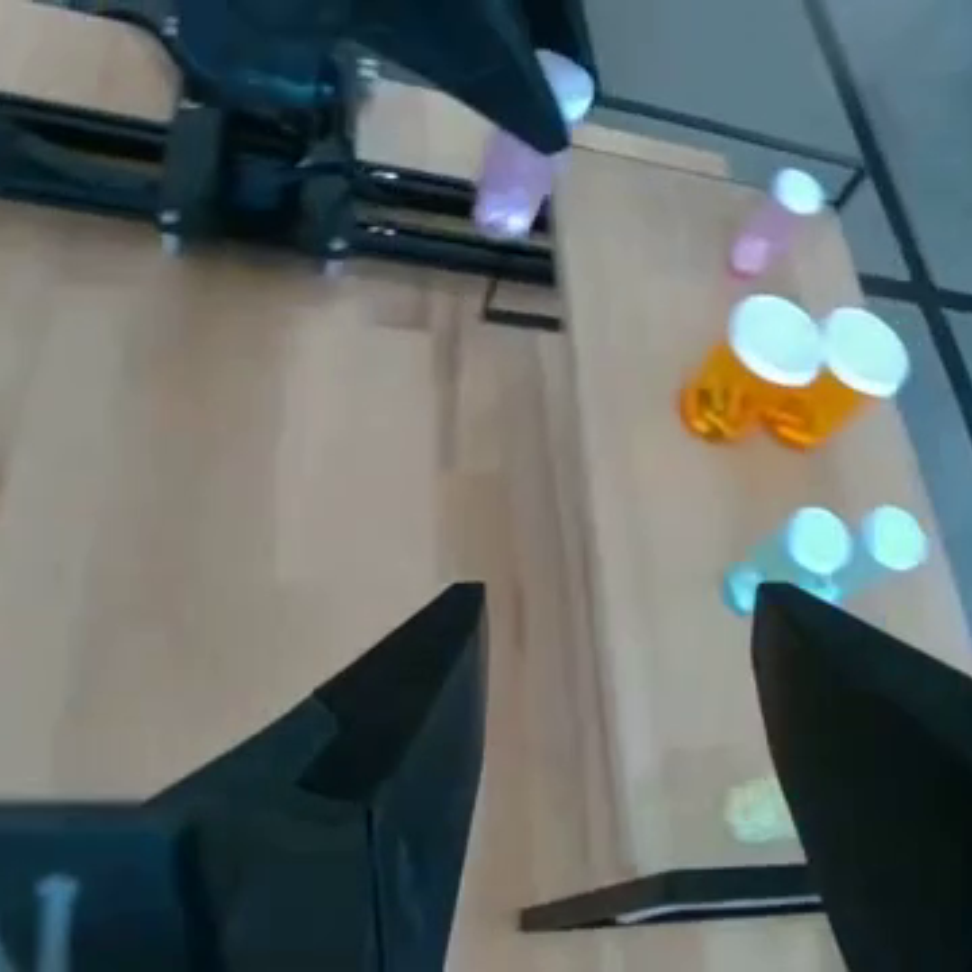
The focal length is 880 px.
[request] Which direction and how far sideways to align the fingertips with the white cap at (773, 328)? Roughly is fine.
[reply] The arm's lateral step to align the jaws with the white cap at (773, 328) is 4 inches to the right.
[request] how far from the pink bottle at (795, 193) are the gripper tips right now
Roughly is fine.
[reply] The gap between the jaw tips and the pink bottle at (795, 193) is about 16 inches.
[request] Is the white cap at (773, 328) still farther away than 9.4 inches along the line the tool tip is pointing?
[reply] Yes.
